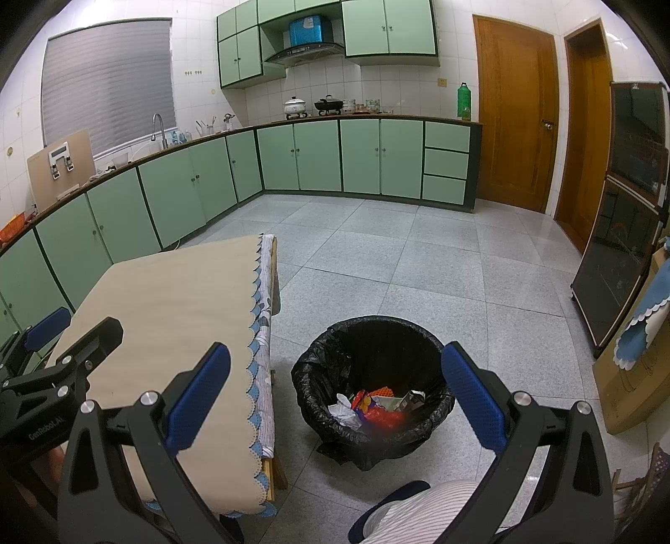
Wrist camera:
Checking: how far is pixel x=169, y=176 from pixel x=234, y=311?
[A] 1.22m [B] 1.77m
B
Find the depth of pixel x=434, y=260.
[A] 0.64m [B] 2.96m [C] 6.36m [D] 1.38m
D
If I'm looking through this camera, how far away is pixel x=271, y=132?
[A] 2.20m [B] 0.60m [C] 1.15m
A
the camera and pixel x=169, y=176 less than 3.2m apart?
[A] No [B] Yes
B
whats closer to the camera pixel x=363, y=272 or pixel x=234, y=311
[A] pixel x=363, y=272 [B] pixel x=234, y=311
B
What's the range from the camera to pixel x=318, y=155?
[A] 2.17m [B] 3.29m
A
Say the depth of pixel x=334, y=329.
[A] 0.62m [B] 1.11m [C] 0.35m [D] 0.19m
A
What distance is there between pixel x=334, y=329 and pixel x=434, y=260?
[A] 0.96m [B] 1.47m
A
